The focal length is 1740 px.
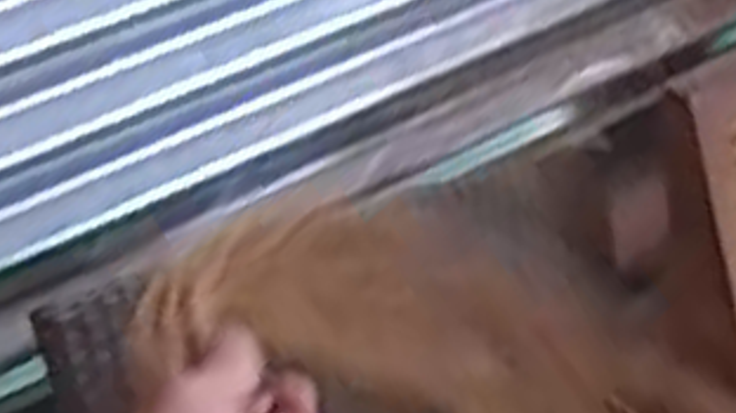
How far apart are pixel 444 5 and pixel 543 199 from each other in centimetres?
18.8

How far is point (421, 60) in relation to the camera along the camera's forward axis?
4.328 ft

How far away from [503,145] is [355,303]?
540 millimetres

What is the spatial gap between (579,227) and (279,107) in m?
0.233

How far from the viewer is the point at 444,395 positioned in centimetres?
95.8

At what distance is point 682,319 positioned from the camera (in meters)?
1.219

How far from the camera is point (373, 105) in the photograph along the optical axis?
1.306m

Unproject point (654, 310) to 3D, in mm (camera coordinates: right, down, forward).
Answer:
(205, 74, 1232)

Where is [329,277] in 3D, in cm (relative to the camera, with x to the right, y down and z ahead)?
(-1.9, 3.5, 87.0)

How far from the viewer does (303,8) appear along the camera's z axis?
1235 millimetres

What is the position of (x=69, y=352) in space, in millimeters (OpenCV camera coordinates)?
(-188, 93, 1111)

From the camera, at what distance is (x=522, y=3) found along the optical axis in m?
1.351

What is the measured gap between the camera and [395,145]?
1.339 meters

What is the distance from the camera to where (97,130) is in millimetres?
1188

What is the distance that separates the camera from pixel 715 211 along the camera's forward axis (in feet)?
3.892

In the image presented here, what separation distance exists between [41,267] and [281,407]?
61.3cm

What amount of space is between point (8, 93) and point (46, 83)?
0.084ft
